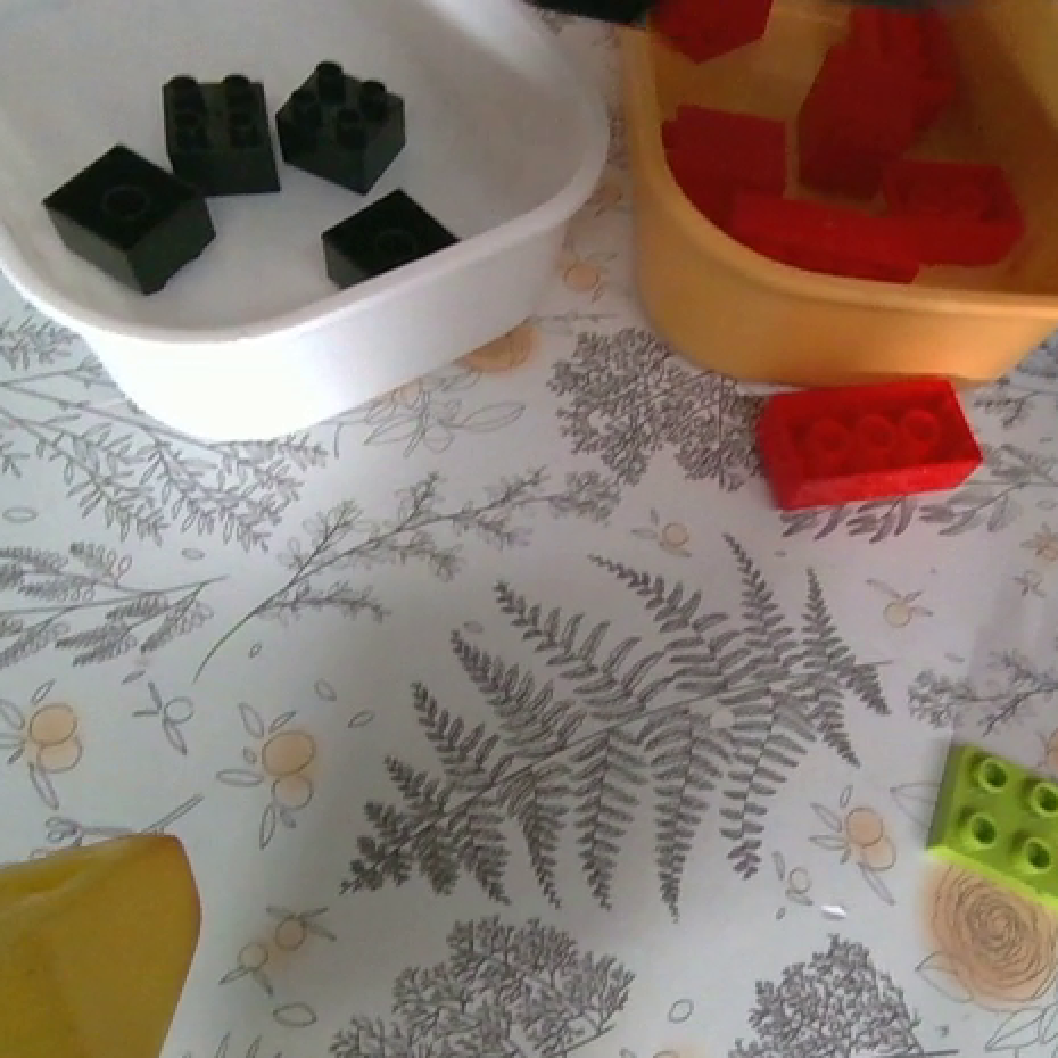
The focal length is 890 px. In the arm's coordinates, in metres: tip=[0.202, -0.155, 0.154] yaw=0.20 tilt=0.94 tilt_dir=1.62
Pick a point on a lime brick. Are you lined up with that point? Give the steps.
Lime brick: pixel (1011, 824)
Spot straight below the gripper: (517, 946)
Error right in the picture ≈ 0.133 m
Error up in the picture ≈ 0.030 m
Picture right, in the arm's axes = (cos(yaw), sin(yaw)) = (cos(0.20), sin(0.20)) = (0.980, 0.199)
Picture up, in the arm's axes = (-sin(yaw), cos(yaw)) = (-0.199, 0.980)
Move = error right × picture right + error up × picture up = 0.133 × (0.980, 0.199) + 0.030 × (-0.199, 0.980) = (0.124, 0.056) m
New position = tip + move = (0.202, -0.155) + (0.124, 0.056) = (0.326, -0.099) m
Length of the move = √(0.124² + 0.056²) = 0.136 m
Lined up (within 0.02 m)? 0.136 ≥ 0.02, so no
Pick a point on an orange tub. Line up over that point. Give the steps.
Orange tub: pixel (749, 317)
Spot straight below the gripper: (517, 946)
Error right in the picture ≈ 0.056 m
Error up in the picture ≈ 0.167 m
Picture right, in the arm's axes = (cos(yaw), sin(yaw)) = (cos(0.20), sin(0.20)) = (0.980, 0.199)
Picture up, in the arm's axes = (-sin(yaw), cos(yaw)) = (-0.199, 0.980)
Move = error right × picture right + error up × picture up = 0.056 × (0.980, 0.199) + 0.167 × (-0.199, 0.980) = (0.022, 0.175) m
New position = tip + move = (0.202, -0.155) + (0.022, 0.175) = (0.224, 0.020) m
Length of the move = √(0.022² + 0.175²) = 0.176 m
Lined up before moving (within 0.02 m)? 0.176 ≥ 0.02, so no
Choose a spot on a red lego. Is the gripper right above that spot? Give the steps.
Red lego: pixel (845, 444)
Spot straight below the gripper: (517, 946)
Error right in the picture ≈ 0.093 m
Error up in the picture ≈ 0.140 m
Picture right, in the arm's axes = (cos(yaw), sin(yaw)) = (cos(0.20), sin(0.20)) = (0.980, 0.199)
Picture up, in the arm's axes = (-sin(yaw), cos(yaw)) = (-0.199, 0.980)
Move = error right × picture right + error up × picture up = 0.093 × (0.980, 0.199) + 0.140 × (-0.199, 0.980) = (0.063, 0.156) m
New position = tip + move = (0.202, -0.155) + (0.063, 0.156) = (0.265, 0.001) m
Length of the move = √(0.063² + 0.156²) = 0.168 m
Lined up (within 0.02 m)? 0.168 ≥ 0.02, so no
